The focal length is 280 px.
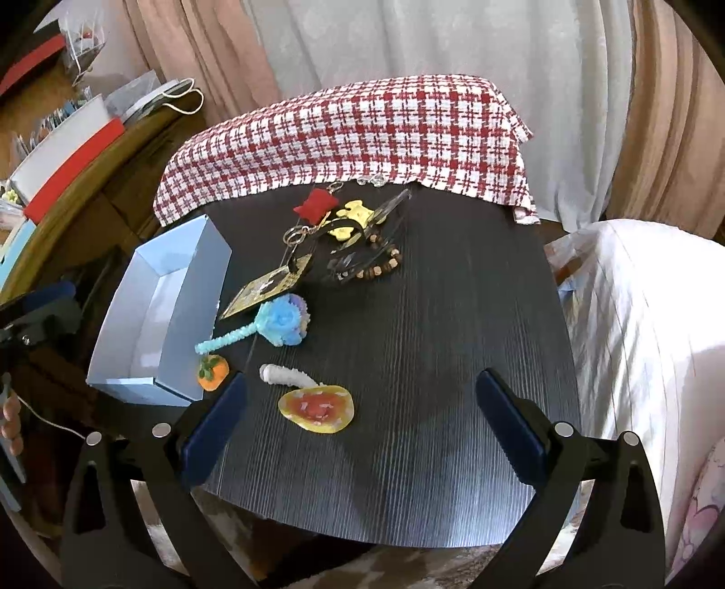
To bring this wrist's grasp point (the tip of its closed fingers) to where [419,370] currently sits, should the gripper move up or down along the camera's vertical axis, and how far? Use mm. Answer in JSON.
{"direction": "down", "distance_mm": 25}

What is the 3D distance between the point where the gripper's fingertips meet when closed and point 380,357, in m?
0.096

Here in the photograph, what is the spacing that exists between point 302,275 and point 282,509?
0.197 meters

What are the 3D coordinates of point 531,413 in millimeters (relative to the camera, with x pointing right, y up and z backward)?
(54, -39, -72)

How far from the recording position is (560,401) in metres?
0.168

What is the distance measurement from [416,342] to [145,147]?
665 mm

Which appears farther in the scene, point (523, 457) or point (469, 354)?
point (469, 354)

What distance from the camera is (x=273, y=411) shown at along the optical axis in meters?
0.211

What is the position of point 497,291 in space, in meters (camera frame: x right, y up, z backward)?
(0.122, 0.001, -0.236)

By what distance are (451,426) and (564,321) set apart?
138 millimetres

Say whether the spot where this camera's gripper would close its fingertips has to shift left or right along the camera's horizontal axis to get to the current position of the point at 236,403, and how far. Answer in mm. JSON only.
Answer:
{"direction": "left", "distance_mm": 49}

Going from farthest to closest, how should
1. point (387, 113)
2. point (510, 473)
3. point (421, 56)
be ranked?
point (421, 56)
point (387, 113)
point (510, 473)

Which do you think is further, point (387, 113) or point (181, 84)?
point (181, 84)

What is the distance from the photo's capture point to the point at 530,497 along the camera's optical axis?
0.134 meters

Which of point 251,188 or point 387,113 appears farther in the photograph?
point 251,188

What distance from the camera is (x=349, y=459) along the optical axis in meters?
0.180

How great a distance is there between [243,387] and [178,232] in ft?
0.974

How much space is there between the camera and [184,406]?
8.79 inches

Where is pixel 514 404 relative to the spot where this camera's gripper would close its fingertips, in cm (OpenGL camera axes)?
(4.9, -0.1, 5.1)

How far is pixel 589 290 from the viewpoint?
30.1 cm

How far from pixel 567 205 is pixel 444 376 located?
104.7cm

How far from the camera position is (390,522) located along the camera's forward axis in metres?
0.147

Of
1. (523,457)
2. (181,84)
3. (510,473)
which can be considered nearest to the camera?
(523,457)

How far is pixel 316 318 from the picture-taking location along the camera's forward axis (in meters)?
0.256

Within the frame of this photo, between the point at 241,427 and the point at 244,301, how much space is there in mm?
117

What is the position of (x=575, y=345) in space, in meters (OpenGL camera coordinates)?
(0.305, -0.076, -0.315)

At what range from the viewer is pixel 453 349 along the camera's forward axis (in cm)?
21.5
